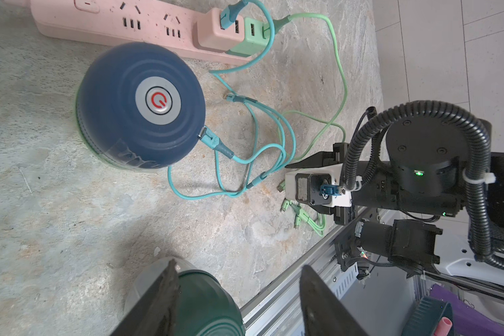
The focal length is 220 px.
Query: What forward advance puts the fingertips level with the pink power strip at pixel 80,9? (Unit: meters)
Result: 0.157 m
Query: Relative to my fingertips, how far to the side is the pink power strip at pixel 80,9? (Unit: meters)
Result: left 0.135 m
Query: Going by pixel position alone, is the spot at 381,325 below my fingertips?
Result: yes
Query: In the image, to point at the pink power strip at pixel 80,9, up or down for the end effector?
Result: up
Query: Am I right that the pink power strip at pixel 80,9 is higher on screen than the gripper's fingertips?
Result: yes
